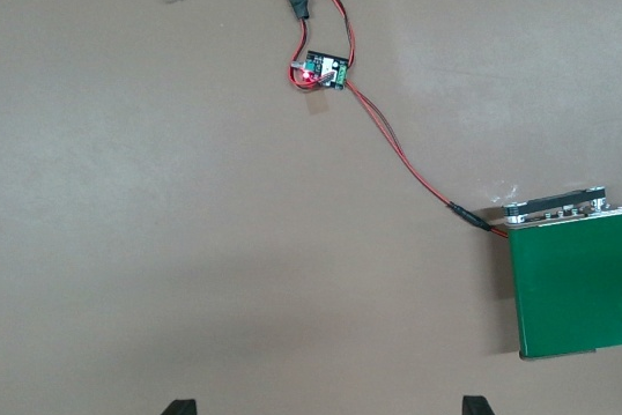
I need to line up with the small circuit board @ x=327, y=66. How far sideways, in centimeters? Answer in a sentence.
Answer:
To be in line with the small circuit board @ x=327, y=66, the fingertips should slide 2.9 cm left.
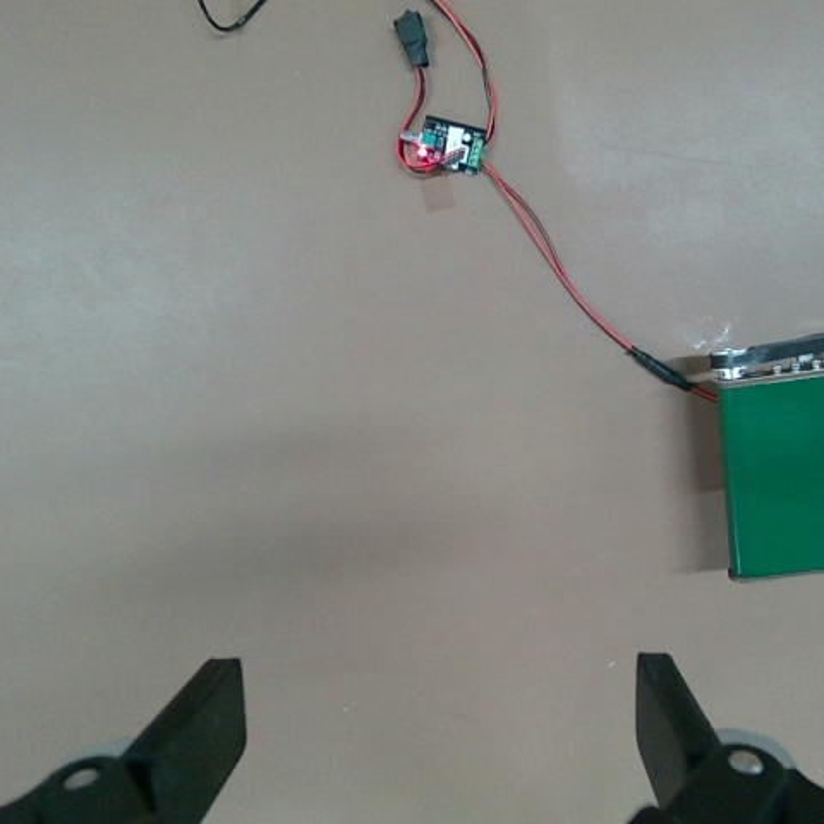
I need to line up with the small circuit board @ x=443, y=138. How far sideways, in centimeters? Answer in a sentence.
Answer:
To be in line with the small circuit board @ x=443, y=138, the fingertips should slide 2.3 cm left.
